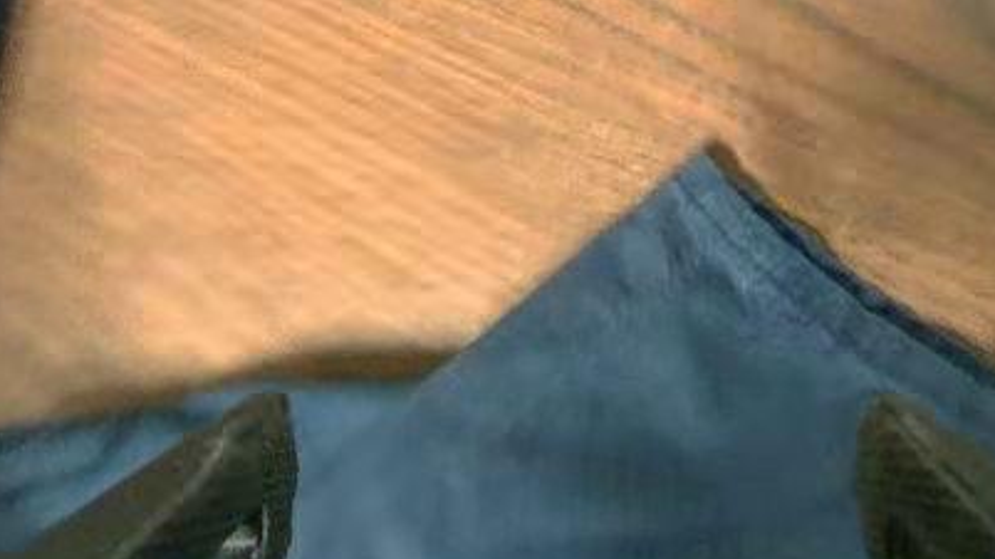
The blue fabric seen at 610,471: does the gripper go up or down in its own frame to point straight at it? Down
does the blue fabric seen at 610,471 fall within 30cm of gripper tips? Yes
